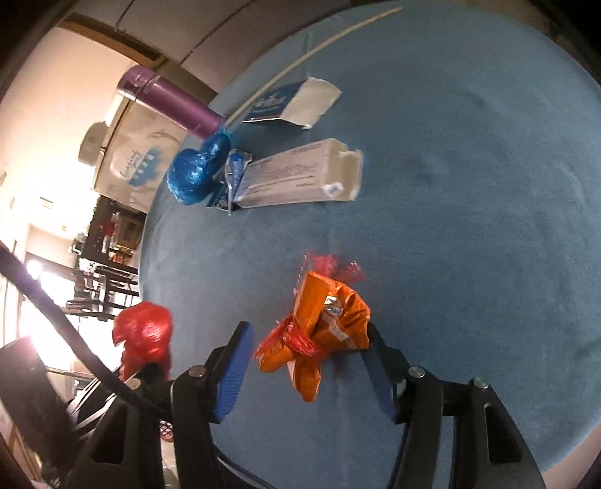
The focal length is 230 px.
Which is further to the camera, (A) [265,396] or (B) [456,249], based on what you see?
(A) [265,396]

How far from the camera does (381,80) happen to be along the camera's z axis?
0.182 meters

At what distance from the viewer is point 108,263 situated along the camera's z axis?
167.8 cm

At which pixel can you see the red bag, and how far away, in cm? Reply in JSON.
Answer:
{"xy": [145, 335], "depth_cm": 14.2}

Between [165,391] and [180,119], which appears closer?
[165,391]

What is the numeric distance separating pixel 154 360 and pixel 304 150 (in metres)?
0.208

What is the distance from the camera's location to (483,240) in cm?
10.8

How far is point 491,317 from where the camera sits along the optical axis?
96 mm

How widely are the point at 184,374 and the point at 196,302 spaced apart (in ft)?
0.624

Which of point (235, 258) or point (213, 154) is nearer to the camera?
point (235, 258)

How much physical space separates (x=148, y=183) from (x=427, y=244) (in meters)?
1.606

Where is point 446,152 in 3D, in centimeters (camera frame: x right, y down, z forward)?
(10.4, -8.3, 13.1)

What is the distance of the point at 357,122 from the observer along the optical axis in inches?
7.24

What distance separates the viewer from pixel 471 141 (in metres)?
0.120

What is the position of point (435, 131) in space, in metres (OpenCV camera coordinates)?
(0.104, -0.106, 0.139)

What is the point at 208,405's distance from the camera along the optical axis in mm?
65

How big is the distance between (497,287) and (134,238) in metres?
3.759

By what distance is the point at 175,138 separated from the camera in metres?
0.896
